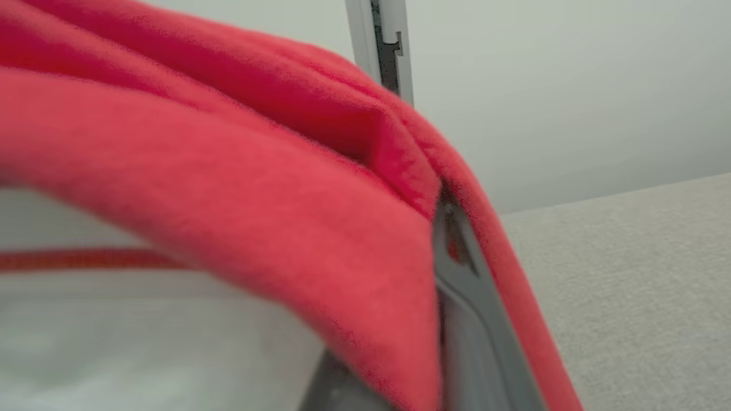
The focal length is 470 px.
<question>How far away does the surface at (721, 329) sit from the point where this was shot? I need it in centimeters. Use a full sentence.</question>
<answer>From the lens, the surface at (721, 329) is about 30.9 centimeters away.</answer>
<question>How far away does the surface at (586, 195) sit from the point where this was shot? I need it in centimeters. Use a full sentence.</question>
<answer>From the lens, the surface at (586, 195) is about 82.3 centimeters away.</answer>
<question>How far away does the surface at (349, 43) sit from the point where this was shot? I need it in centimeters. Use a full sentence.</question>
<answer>From the lens, the surface at (349, 43) is about 62.0 centimeters away.</answer>
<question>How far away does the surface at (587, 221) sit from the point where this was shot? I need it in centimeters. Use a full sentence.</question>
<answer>From the lens, the surface at (587, 221) is about 45.9 centimeters away.</answer>
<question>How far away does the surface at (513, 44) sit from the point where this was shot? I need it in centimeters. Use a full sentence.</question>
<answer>From the lens, the surface at (513, 44) is about 64.6 centimeters away.</answer>
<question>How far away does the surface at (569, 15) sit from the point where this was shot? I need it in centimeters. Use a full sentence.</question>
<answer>From the lens, the surface at (569, 15) is about 62.9 centimeters away.</answer>
